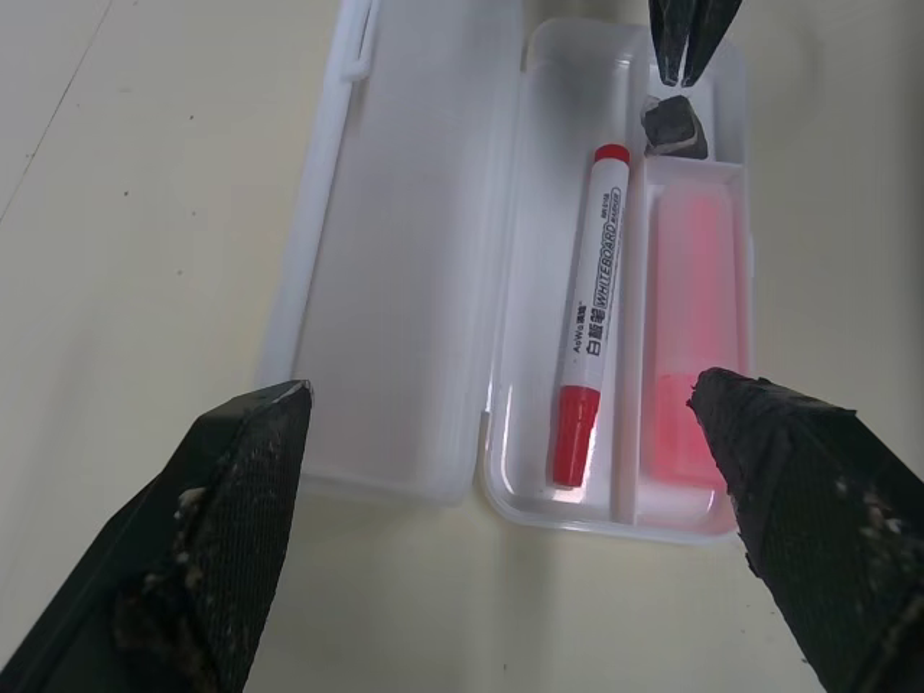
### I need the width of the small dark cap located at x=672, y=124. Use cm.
Maybe 2.0cm.

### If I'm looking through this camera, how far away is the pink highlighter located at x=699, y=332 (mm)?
Somewhere near 197mm.

